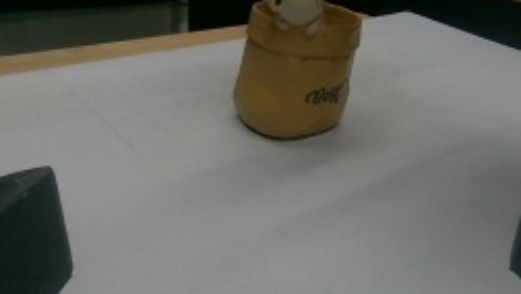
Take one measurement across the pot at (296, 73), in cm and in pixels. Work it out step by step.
Real span ≈ 7.3 cm
Edge pixels: (247, 42), (353, 64)
Span in pixels = √((353 − 247)² + (64 − 42)²) = 108 px
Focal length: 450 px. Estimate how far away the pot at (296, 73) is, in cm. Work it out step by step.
Distance from the camera = focal length × real span / span in pixels = 450 × 7.3 / 108 = 30.4 cm
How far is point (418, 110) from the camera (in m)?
0.387
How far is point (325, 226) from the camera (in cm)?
24.4
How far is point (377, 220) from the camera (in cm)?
25.4
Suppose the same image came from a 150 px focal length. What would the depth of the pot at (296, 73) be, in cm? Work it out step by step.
Distance from the camera = focal length × real span / span in pixels = 150 × 7.3 / 108 = 10.1 cm
